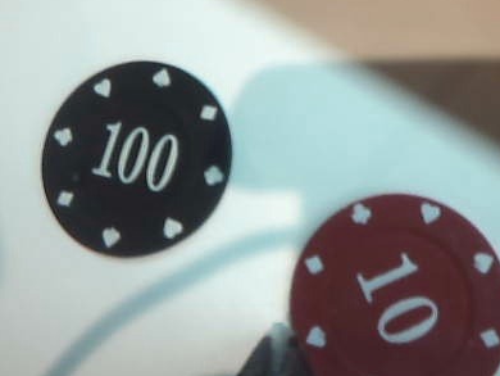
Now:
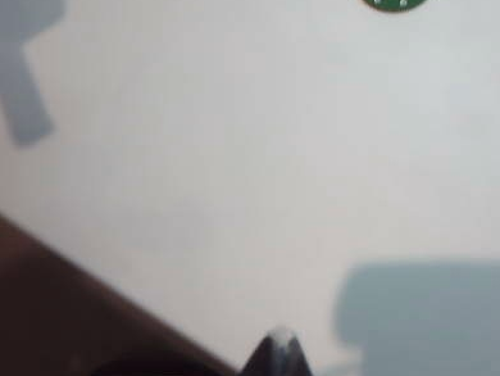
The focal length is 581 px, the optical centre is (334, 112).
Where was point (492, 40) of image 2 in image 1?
out of view
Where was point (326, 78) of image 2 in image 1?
out of view
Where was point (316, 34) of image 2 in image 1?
out of view
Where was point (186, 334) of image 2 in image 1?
out of view
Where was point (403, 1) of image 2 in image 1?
out of view
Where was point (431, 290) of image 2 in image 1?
out of view
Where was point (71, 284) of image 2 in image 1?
out of view
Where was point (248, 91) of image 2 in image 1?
out of view
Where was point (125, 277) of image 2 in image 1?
out of view
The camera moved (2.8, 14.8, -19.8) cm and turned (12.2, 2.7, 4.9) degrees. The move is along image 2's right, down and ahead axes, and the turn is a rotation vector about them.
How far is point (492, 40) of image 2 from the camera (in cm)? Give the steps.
Same point in image 1: out of view, so can't triangulate
Estimated depth ≈ 26.0 cm
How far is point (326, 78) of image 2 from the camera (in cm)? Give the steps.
Same point in image 1: out of view, so can't triangulate
Estimated depth ≈ 26.3 cm
